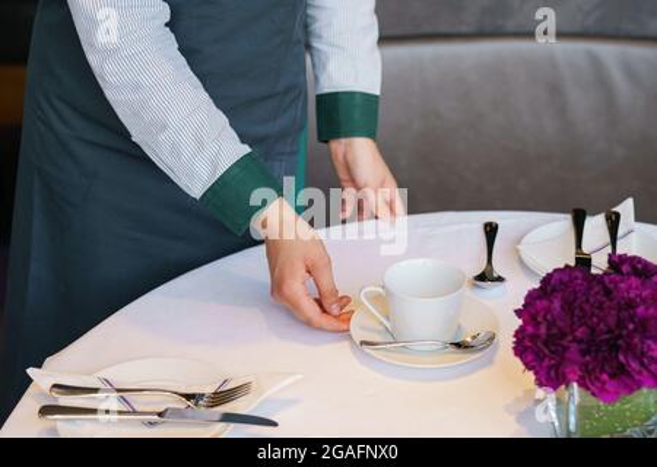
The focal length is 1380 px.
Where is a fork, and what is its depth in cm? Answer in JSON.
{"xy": [155, 391], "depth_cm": 130.8}
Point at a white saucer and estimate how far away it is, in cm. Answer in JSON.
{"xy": [424, 358], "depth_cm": 137.0}
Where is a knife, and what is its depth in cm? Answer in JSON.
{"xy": [151, 415], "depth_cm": 127.5}
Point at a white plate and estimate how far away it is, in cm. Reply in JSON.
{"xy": [145, 403], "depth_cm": 130.9}
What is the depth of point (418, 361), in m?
1.364
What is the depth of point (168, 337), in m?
1.445
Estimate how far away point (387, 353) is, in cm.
137.7
